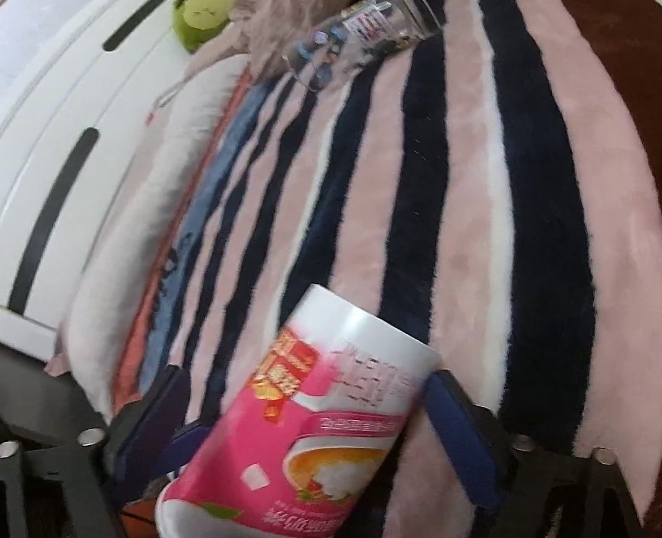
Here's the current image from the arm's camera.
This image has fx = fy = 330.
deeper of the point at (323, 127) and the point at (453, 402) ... point at (323, 127)
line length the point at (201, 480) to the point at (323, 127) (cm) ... 26
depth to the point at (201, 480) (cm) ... 9
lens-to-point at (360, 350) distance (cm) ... 10
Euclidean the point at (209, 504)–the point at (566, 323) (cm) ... 14
